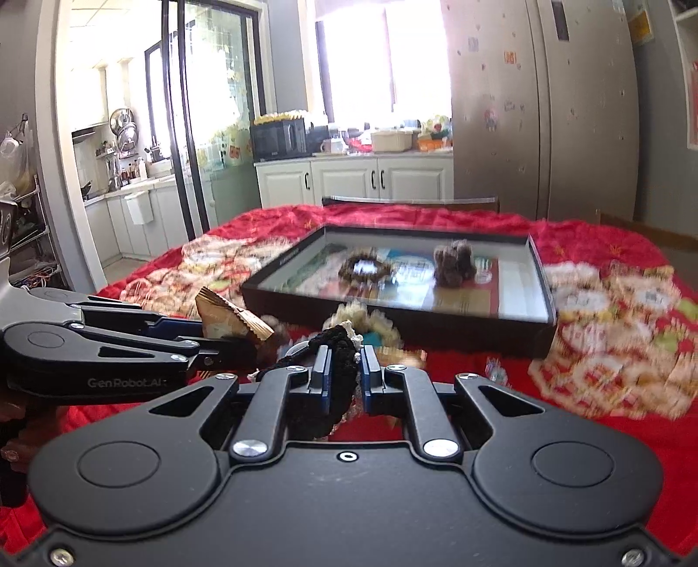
| the spot at pixel 199,25 observed depth | 164.9cm |
| camera proximity the spot at pixel 303,213 vs the spot at pixel 362,50 | The spot at pixel 303,213 |
| the spot at pixel 116,474 camera distance | 3.8cm |
| the spot at pixel 260,307 distance from viewpoint | 34.4cm |
